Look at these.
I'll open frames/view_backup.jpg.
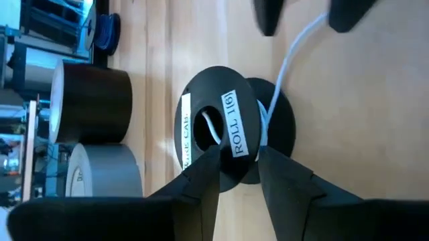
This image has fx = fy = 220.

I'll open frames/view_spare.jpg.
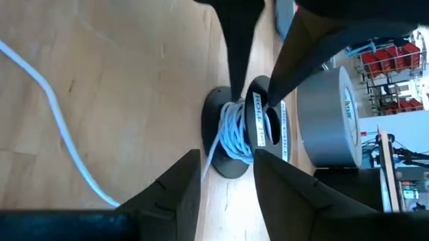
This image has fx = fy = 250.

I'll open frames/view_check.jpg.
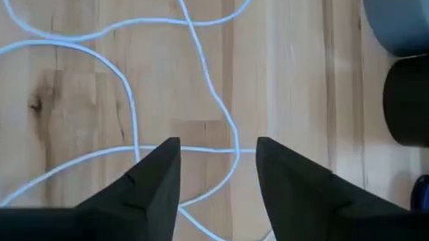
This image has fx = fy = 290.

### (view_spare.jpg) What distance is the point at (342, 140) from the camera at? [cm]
29.8 cm

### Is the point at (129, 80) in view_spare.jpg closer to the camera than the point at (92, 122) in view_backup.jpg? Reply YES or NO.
YES

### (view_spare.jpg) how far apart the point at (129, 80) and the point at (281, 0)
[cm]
24.9 cm

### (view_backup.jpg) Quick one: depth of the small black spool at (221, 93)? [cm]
10.4 cm

